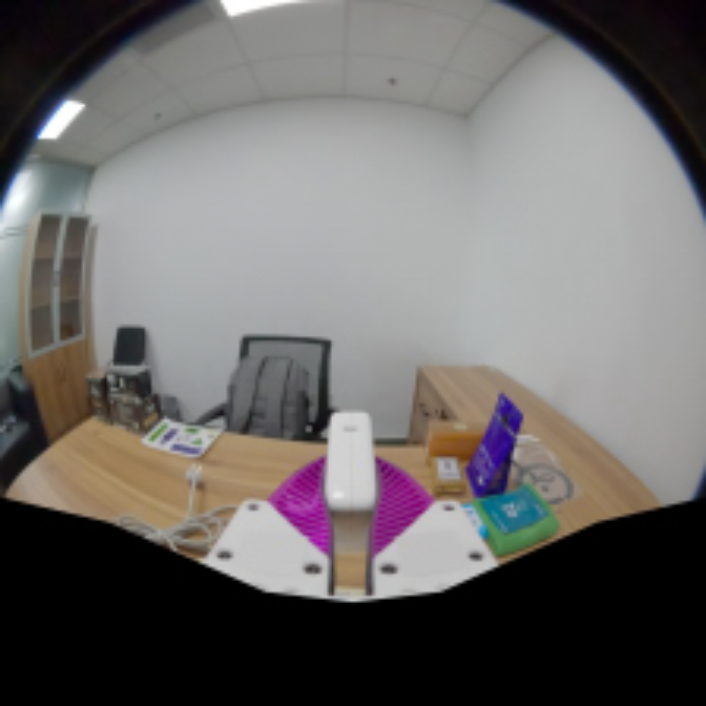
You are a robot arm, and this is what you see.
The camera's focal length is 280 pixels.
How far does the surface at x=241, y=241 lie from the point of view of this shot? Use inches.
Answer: It's 58.6 inches away.
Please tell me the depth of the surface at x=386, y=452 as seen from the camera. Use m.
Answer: About 0.617 metres from the camera.
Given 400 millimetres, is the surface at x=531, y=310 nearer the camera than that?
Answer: nope
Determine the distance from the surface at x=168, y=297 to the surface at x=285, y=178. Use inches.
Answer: 43.1 inches
